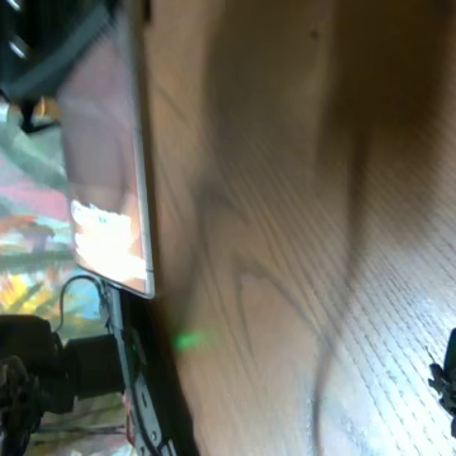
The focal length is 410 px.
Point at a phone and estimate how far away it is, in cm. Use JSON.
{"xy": [103, 90], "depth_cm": 17.0}
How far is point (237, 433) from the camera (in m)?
0.33
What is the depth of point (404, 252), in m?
0.22
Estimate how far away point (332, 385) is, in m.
0.25
